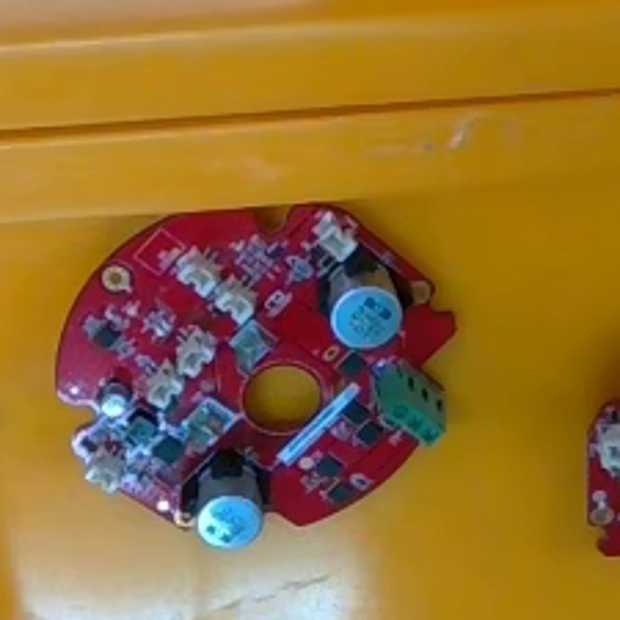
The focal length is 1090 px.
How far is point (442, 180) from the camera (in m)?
0.19
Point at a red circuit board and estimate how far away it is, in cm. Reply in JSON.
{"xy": [136, 318], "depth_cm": 24.9}
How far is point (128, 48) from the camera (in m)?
0.18
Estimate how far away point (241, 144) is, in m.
0.19
